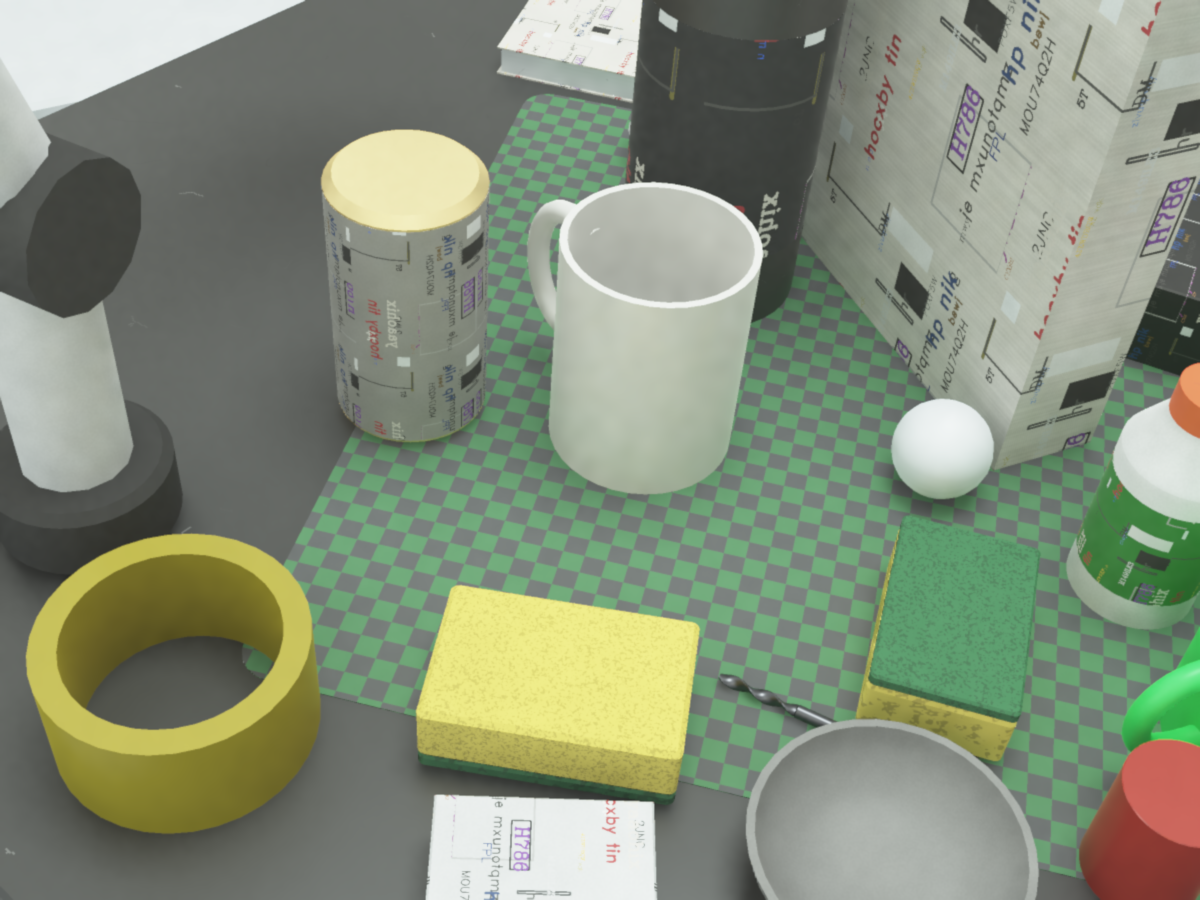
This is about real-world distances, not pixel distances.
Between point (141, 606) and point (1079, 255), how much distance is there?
15.04 inches

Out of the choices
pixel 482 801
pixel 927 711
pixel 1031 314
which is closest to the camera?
pixel 482 801

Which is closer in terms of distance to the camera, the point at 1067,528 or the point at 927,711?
the point at 927,711

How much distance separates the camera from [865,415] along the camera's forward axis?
2.283 ft

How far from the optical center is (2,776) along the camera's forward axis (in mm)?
535

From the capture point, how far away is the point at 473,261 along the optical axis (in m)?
0.61

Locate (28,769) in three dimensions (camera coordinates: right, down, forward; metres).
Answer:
(-0.202, 0.113, 0.538)

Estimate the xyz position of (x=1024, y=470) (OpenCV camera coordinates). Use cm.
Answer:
(18.9, 0.9, 67.7)

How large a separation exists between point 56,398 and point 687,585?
0.25 meters

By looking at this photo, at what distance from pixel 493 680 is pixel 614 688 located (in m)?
0.04

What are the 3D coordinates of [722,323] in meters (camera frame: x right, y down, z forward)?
(0.048, -0.050, 0.594)

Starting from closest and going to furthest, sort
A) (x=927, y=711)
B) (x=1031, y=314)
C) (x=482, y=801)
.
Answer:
1. (x=482, y=801)
2. (x=927, y=711)
3. (x=1031, y=314)

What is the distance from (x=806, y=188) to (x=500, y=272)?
0.16 metres

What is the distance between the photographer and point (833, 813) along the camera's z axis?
54.1 cm

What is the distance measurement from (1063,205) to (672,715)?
0.814 feet

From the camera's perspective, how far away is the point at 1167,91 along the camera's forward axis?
546 millimetres

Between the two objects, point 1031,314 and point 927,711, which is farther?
point 1031,314

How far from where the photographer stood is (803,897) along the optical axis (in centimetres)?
51.6

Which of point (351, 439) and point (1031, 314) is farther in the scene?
point (351, 439)

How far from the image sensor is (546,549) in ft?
2.05

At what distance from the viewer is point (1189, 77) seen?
54.6 cm

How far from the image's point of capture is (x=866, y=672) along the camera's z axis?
0.58 m

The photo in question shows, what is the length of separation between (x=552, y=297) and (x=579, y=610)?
177 mm
